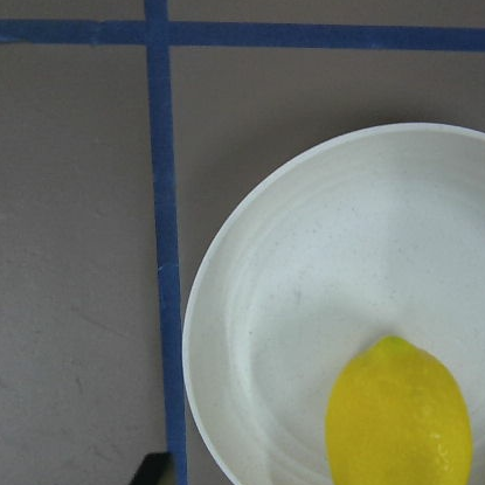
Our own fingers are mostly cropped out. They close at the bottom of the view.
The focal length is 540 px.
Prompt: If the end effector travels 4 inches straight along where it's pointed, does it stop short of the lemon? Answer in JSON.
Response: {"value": false}

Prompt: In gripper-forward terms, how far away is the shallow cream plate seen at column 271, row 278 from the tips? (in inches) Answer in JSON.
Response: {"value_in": 3.9}

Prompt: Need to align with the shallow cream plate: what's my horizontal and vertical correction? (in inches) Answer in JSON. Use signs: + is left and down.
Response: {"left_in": 0.9, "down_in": -1.6}

